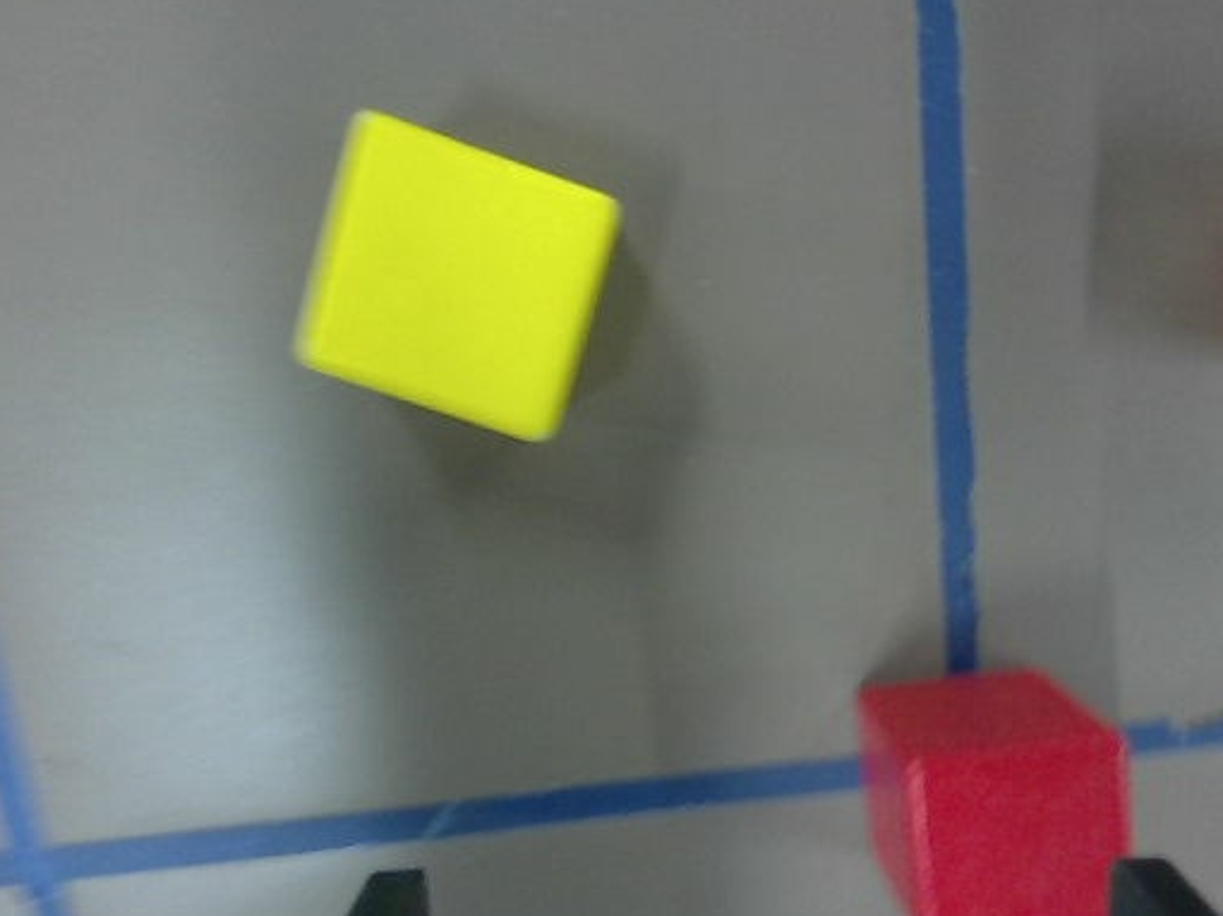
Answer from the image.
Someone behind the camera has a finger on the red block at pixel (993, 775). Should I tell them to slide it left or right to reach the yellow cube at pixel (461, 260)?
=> Left.
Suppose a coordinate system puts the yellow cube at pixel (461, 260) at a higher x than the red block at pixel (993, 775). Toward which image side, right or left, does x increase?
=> Left.
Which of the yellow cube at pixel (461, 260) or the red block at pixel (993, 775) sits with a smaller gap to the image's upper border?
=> The yellow cube.
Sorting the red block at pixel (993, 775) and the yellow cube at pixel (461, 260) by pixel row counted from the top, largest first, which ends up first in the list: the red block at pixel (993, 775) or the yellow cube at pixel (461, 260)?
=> The red block.
